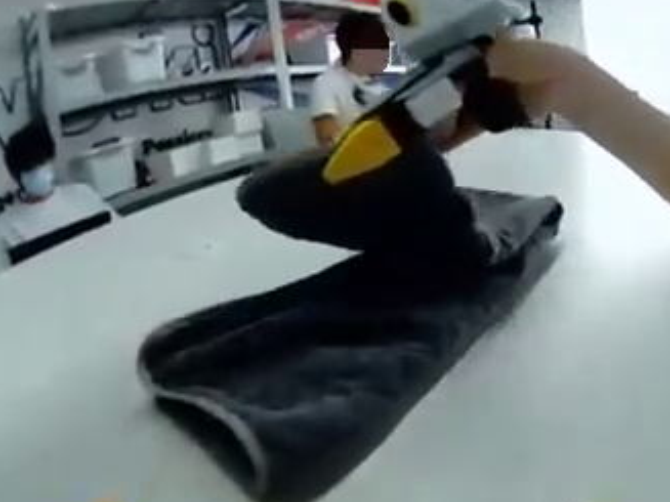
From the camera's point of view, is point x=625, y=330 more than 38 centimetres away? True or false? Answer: false
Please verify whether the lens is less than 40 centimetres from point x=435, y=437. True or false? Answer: true
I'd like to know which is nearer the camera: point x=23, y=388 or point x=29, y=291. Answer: point x=23, y=388
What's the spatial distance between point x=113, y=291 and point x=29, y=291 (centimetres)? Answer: about 25.2 centimetres
